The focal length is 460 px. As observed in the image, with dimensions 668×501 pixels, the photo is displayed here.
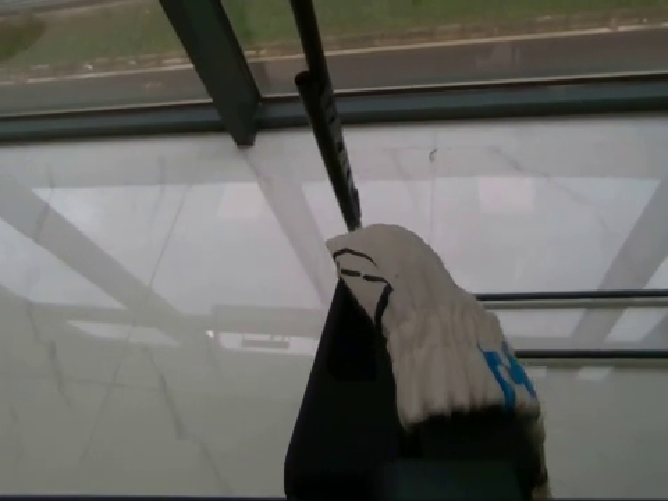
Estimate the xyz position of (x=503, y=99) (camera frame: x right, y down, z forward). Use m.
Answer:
(0.519, -0.464, 1.377)

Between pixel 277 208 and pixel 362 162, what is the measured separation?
0.307 metres

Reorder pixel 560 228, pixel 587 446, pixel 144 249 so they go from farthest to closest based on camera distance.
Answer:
pixel 144 249, pixel 560 228, pixel 587 446

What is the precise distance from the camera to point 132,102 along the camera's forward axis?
5.500ft

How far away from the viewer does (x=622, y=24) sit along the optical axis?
3.912 ft

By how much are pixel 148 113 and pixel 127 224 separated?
44.9cm

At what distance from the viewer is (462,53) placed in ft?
4.372

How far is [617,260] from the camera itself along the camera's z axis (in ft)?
3.644

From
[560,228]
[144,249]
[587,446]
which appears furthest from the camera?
[144,249]

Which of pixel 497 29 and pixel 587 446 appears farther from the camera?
pixel 497 29

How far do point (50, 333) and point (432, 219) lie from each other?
3.886ft

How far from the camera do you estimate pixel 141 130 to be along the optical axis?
1.696 metres

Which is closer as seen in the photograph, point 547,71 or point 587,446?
point 587,446

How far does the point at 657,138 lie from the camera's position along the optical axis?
4.132 ft

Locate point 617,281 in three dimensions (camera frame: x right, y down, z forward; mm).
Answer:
(691, 76, 1085)

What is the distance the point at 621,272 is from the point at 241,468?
103.2 centimetres

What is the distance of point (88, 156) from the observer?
175.5cm

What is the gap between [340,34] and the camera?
1.340 metres

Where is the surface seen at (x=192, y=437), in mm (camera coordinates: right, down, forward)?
(-349, 463, 1120)

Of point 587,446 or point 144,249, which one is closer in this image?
point 587,446

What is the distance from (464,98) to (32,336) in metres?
1.516

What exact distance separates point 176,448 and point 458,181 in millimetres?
1048

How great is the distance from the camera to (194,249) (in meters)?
1.416
